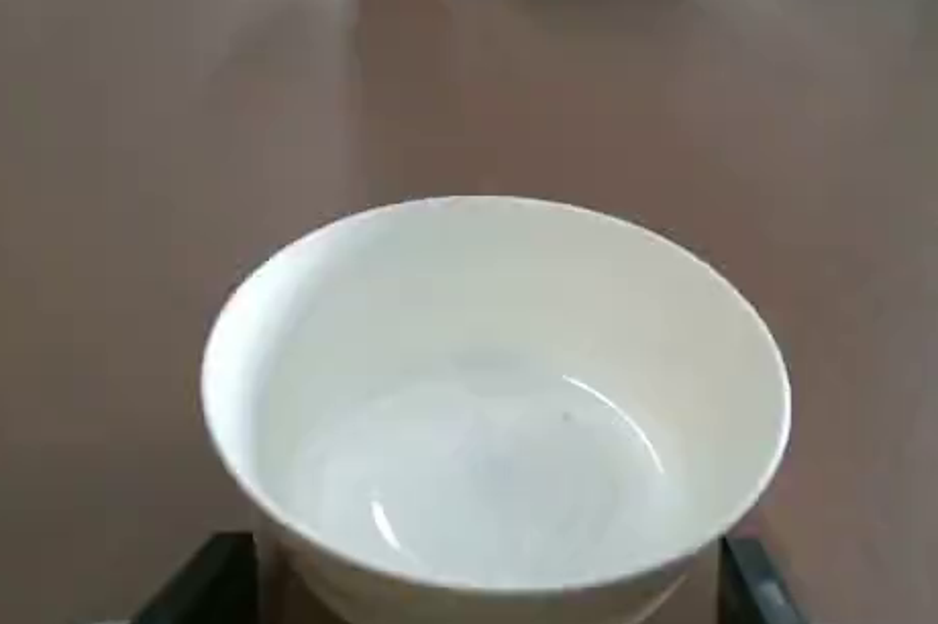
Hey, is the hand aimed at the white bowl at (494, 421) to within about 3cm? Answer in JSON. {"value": true}
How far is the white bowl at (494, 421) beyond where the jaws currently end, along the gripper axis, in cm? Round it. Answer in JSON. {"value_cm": 4}
